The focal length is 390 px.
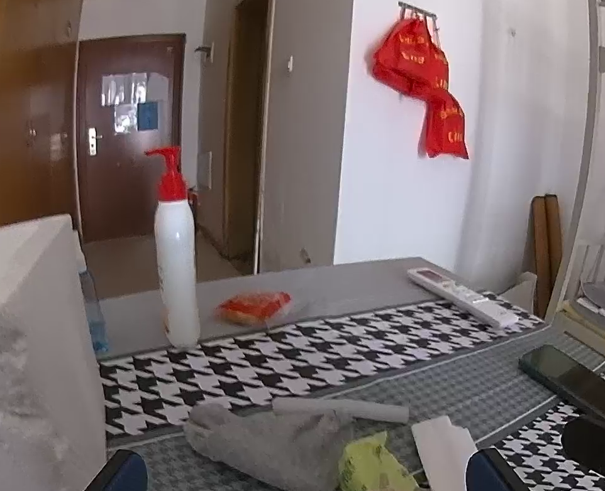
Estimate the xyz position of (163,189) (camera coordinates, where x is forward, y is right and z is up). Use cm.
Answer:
(34.9, -12.9, 5.7)

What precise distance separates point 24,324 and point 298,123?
172.5 centimetres

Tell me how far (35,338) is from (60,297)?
6.4 cm

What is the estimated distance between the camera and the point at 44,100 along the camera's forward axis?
180.9cm

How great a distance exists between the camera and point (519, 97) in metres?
1.760

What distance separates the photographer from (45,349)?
0.456ft

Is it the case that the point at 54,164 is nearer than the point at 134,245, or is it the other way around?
the point at 54,164

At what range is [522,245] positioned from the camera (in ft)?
6.878

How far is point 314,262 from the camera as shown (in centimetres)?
169.0

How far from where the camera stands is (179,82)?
11.252 ft

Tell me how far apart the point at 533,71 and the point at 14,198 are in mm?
2616

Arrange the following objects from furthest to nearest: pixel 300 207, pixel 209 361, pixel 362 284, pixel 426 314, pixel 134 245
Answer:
1. pixel 134 245
2. pixel 300 207
3. pixel 362 284
4. pixel 426 314
5. pixel 209 361

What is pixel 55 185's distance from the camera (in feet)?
7.282

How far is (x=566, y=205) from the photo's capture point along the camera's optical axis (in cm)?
212.5

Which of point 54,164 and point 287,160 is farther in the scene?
point 54,164

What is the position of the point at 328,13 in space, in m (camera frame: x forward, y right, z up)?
(1.427, 0.103, 1.001)

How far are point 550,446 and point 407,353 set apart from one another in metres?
0.180

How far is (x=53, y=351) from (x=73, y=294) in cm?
8.5

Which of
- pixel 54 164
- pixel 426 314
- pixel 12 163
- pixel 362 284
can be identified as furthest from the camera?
pixel 54 164

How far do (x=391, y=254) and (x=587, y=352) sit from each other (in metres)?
1.262

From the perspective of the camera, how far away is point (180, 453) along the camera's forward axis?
0.235 metres

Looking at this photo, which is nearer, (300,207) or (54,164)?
(300,207)

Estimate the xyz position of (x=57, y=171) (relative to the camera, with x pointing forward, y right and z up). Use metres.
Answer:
(2.326, -1.700, 0.624)
